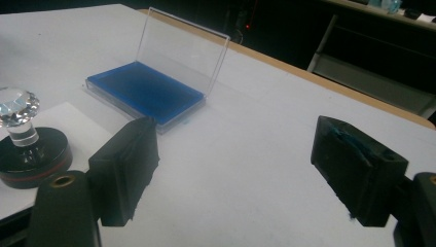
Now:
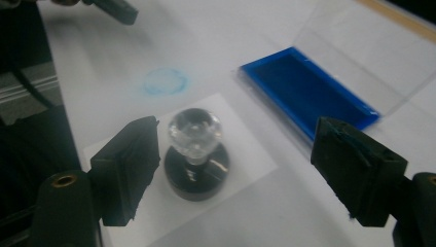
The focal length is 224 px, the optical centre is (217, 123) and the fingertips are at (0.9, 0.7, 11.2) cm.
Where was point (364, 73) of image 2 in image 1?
[195, 74]
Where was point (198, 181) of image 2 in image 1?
[36, 161]
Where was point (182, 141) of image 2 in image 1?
out of view
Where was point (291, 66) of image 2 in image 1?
[136, 75]
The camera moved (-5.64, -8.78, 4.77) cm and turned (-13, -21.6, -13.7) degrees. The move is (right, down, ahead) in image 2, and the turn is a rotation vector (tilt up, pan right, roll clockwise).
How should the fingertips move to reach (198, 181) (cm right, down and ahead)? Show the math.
Same point in image 1: (36, 161)
Lens distortion: small
Without the rotation = (36, 161) rotated by (13, 21.6, 13.7) degrees = (149, 80)
Disparity in y = 80 - 181 = -101 px
Pixels from centre = 80 - 123 = -43 px
Depth = (focal length * move down - pixels from centre * move ahead) / disparity = (224 * (-8.78) - (-43) * 4.77) / (-101) = (-1966.72 - (-205.11)) / (-101) = -1761.61 / (-101) = 17.4 cm
Right of the camera = (x - centre x) * depth / focal length = (198 - 217) * 17.4 / 224 = -1.5 cm
Down from the camera = (y - centre y) * depth / focal length = (181 - 123) * 17.4 / 224 = 4.5 cm
From the fingertips = (right, down, depth) - fingertips = (-1.5, 4.5, 17.4) - (0.9, 0.7, 11.2) = (-2.4, 3.8, 6.2) cm
If I closed now, would that point be between the fingertips? no
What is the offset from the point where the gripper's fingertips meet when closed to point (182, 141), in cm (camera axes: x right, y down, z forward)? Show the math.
Same point in image 1: out of view, so can't triangulate
Estimated depth: about 14.3 cm
Right of the camera = (x - centre x) * depth / focal length = (182 - 217) * 14.3 / 224 = -2.2 cm
Down from the camera = (y - centre y) * depth / focal length = (141 - 123) * 14.3 / 224 = 1.1 cm
From the fingertips = (right, down, depth) - fingertips = (-2.2, 1.1, 14.3) - (0.9, 0.7, 11.2) = (-3.1, 0.4, 3.1) cm
If I closed now, would that point be between the fingertips? no
